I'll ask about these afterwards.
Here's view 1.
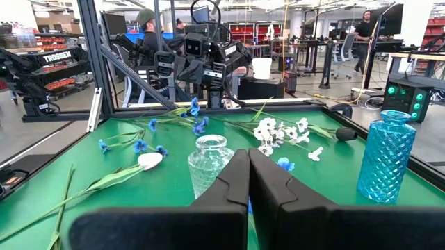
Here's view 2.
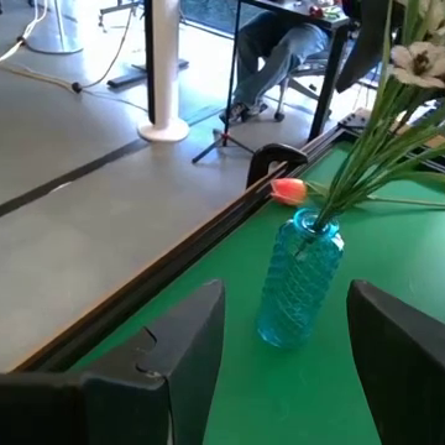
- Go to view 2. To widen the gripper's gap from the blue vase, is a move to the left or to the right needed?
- Left
